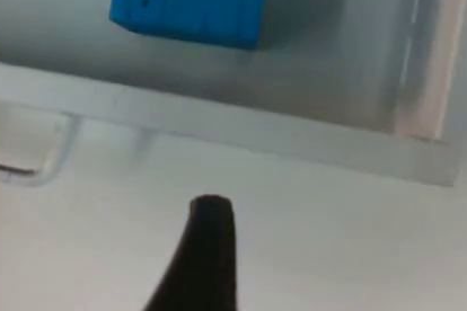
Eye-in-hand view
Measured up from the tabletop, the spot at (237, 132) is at 2.5 inches.
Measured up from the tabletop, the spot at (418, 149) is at 2.6 inches.
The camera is 11.3 inches above the tabletop.
